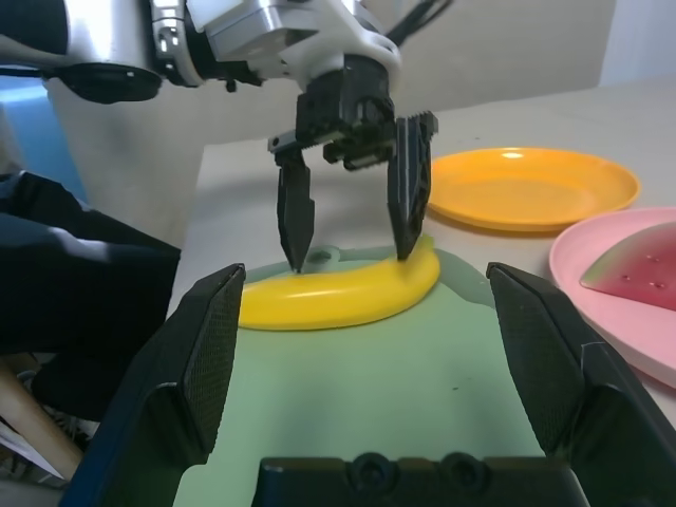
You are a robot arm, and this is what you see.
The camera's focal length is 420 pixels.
Relative to the camera, point [424, 415] sits at a depth of 193 mm.
Checking point [176, 27] against point [529, 38], the one with less depth is point [176, 27].
Point [575, 157] sits deeper in the scene than point [154, 378], by 321 mm.
A straight line from point [424, 415] to point [404, 200] would be 116 mm long.
A straight line from point [375, 340] to point [575, 157] would be 297 mm long.
A straight line from point [176, 27] to point [529, 38] would be 790 mm long.
